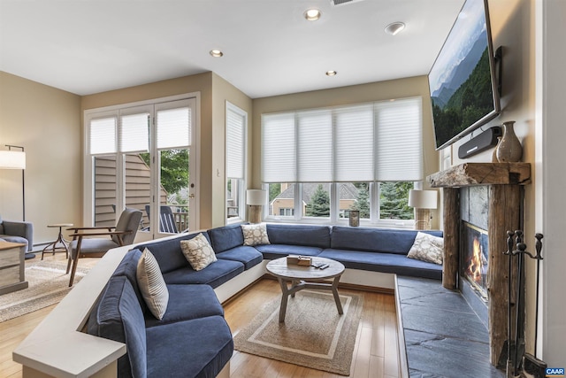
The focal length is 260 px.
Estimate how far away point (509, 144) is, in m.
1.38
